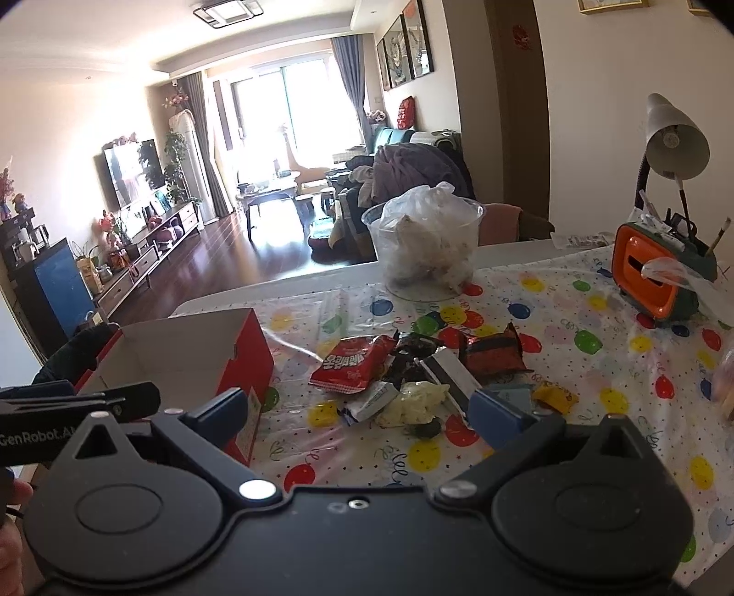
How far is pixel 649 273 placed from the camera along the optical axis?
334 millimetres

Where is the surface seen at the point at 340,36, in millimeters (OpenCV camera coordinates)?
(-258, -3707, 3480)

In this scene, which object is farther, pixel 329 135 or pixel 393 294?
pixel 329 135

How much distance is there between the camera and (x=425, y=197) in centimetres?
55.7

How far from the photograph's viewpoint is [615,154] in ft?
2.40

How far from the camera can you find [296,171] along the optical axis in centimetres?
432.2

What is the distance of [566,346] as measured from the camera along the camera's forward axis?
0.45 meters

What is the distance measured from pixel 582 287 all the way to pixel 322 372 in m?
0.52

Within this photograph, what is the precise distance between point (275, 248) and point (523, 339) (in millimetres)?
3040

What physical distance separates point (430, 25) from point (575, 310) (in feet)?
7.84

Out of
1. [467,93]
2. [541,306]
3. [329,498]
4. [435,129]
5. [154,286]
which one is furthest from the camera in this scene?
[154,286]

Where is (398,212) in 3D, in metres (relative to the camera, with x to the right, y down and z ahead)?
(0.065, -0.167, 0.557)

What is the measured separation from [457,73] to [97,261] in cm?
317.9

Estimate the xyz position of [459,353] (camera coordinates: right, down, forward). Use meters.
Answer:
(0.136, 0.056, 0.451)

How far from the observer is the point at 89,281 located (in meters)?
2.04

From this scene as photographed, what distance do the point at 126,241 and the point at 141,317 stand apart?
2.935 ft

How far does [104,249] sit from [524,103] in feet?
12.12

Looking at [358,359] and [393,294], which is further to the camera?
[393,294]

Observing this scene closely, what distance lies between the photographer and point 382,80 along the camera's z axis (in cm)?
375.5

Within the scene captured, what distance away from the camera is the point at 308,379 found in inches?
19.38

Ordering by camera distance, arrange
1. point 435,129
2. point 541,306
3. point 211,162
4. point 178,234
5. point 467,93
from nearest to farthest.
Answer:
1. point 541,306
2. point 467,93
3. point 435,129
4. point 178,234
5. point 211,162

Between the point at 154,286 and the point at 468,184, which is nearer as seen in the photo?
the point at 468,184

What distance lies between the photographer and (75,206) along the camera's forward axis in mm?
2133
